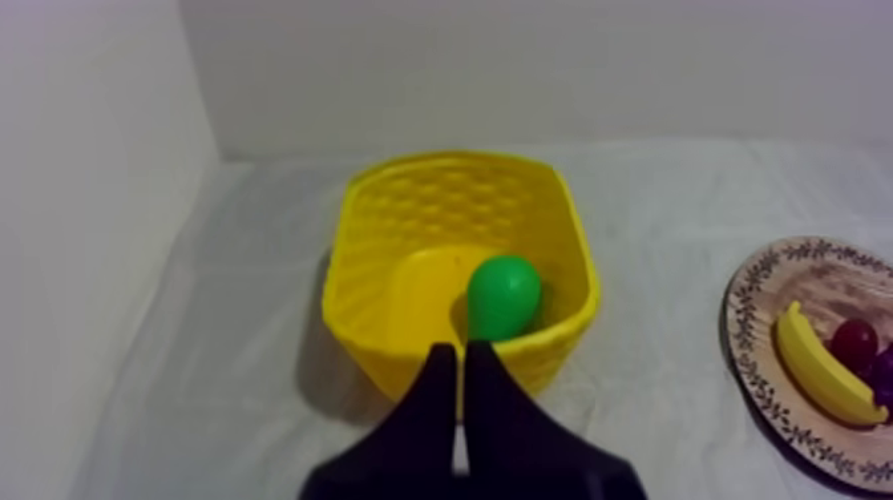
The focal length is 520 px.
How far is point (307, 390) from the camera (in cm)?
42.1
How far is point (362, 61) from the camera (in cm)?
62.4
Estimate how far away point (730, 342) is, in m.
0.41
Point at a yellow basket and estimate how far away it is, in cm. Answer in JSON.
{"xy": [348, 240], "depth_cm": 43.0}
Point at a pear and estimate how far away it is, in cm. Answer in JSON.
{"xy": [502, 295], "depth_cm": 41.9}
